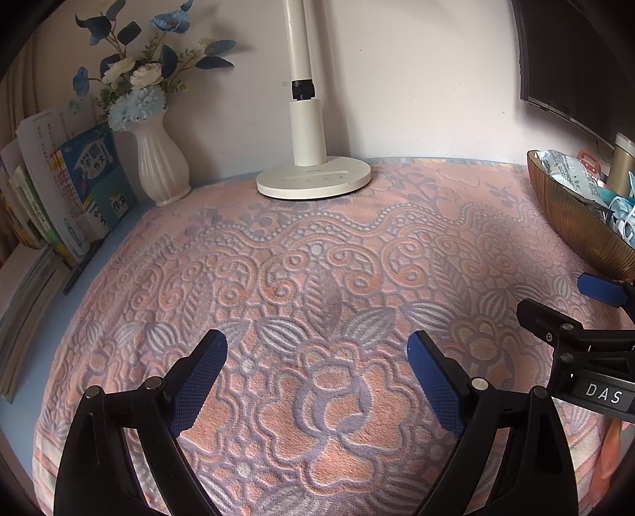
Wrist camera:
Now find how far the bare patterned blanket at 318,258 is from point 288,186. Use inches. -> 4.5
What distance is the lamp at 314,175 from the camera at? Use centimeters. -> 29.5
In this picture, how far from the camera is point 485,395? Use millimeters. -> 56
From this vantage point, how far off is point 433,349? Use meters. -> 0.087
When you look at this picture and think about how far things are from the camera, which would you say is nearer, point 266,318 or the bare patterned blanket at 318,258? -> point 266,318
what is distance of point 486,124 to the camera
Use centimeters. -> 33.1
